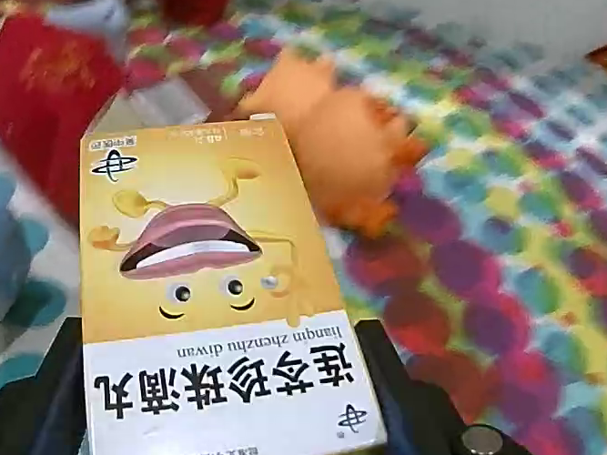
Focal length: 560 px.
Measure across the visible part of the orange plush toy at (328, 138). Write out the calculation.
Real size: about 7.2 cm
Opposite edges: (261, 82), (390, 190)
Size in the image = sqrt((390 - 261)^2 + (190 - 82)^2) = 168 px
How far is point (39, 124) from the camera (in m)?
0.215
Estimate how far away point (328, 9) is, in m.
0.386
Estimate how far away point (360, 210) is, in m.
0.222
